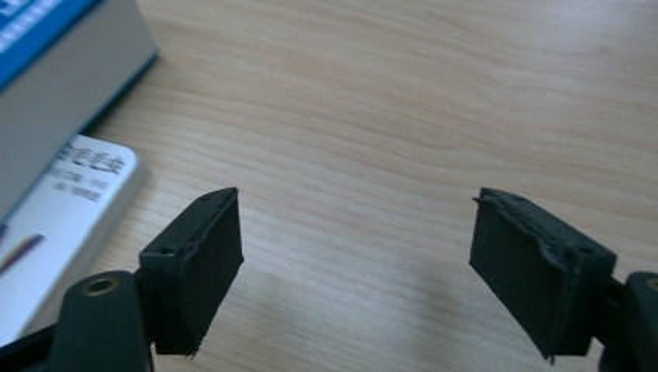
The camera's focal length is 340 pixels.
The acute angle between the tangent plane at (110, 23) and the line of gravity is 8°.
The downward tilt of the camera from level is 60°.
